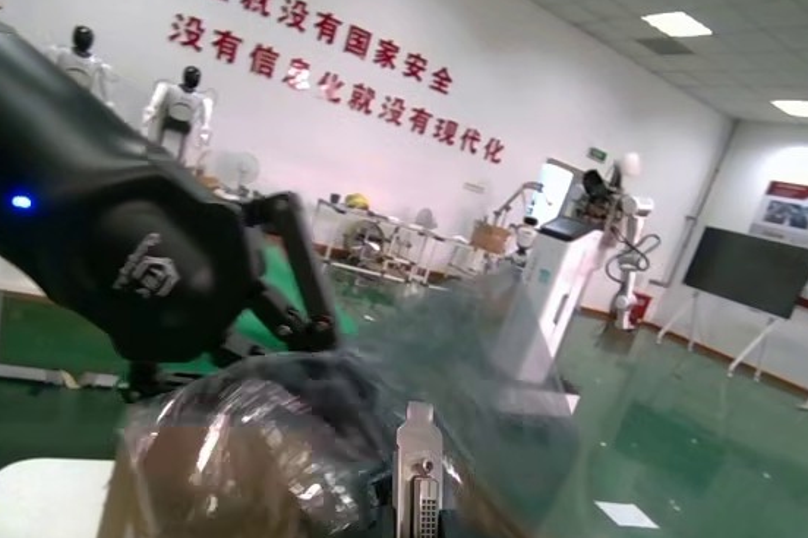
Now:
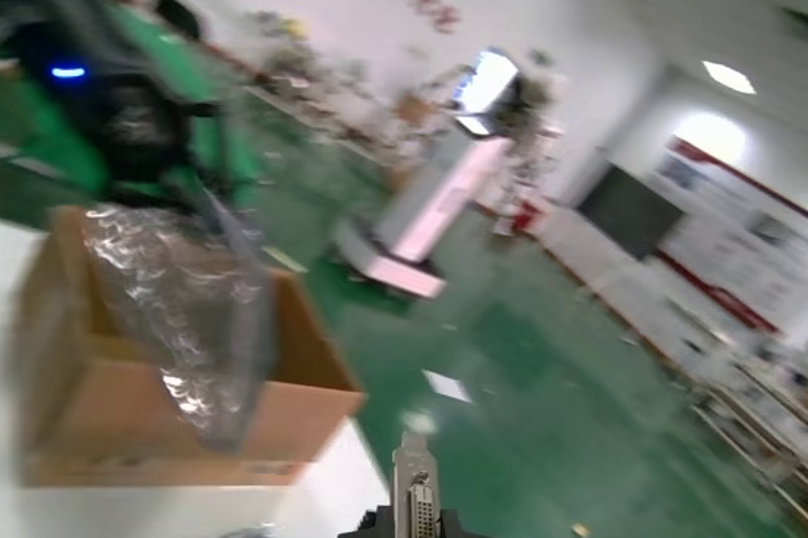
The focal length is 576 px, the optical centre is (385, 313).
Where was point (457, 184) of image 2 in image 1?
[563, 291]
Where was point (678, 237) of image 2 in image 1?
out of view
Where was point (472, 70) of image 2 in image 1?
[538, 185]
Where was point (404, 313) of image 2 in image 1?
[547, 442]
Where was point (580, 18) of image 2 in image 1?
[623, 107]
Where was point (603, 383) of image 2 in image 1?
[805, 465]
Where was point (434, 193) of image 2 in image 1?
[541, 307]
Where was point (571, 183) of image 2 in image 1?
[670, 259]
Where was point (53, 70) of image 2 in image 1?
[10, 208]
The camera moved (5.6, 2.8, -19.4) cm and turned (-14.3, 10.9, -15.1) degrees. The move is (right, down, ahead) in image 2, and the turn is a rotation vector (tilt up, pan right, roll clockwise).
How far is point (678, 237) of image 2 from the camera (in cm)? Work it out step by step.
Match in image 1: out of view, so can't triangulate
Estimated depth ~ 773.2 cm
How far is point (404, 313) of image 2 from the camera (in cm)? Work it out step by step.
Match in image 1: (547, 442)
Lens distortion: small
Corrected for the turn = (547, 442) rotated by (14.3, -10.9, 15.1) degrees = (413, 317)
Disparity in x = 413 - 404 = 9 px, too small to triangulate
Estimated depth ~ 369.1 cm
